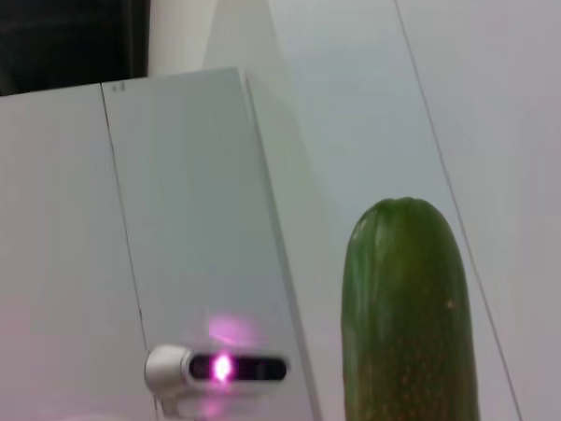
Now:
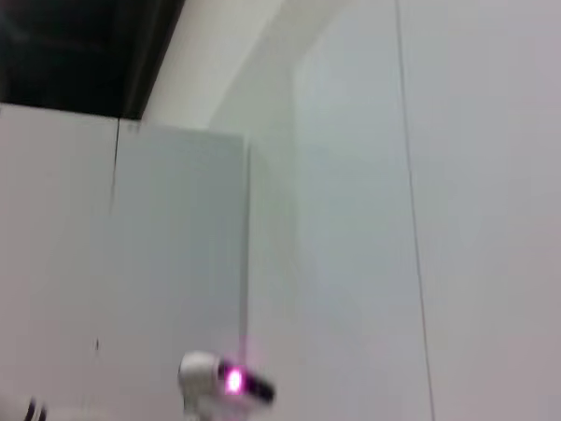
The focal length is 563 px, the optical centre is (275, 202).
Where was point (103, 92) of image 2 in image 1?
[104, 60]
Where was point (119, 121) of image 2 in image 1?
[101, 85]
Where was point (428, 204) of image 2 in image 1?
[443, 90]
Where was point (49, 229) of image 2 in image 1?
[61, 218]
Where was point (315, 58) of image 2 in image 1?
out of view
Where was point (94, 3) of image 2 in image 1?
out of view
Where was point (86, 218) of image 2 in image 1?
[94, 198]
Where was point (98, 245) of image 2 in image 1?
[114, 223]
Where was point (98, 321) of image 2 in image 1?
[135, 299]
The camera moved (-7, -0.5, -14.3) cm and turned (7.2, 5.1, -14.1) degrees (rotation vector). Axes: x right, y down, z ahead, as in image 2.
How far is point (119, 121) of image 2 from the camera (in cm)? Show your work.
Match in image 1: (101, 85)
Lens distortion: small
Corrected for the turn = (101, 85) rotated by (-7.2, -5.1, 14.1) degrees = (75, 109)
Disparity in x = 75 - 119 = -44 px
Pixels from centre = 75 - 275 = -200 px
Depth = (focal length · move right - pixels from centre · move ahead) / disparity = (563 · (-7) - (-200) · (-14.3)) / (-44) = (-3941 - 2860) / (-44) = -6801 / (-44) = 154.6 cm
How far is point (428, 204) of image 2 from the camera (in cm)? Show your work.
Match in image 1: (443, 90)
Lens distortion: small
Corrected for the turn = (443, 90) rotated by (-7.2, -5.1, 14.1) degrees = (401, 200)
Disparity in x = 401 - 428 = -27 px
Pixels from centre = 401 - 275 = 126 px
Depth = (focal length · move right - pixels from centre · move ahead) / disparity = (563 · (-7) - 126 · (-14.3)) / (-27) = (-3941 - (-1801.8)) / (-27) = -2139.2 / (-27) = 79.2 cm
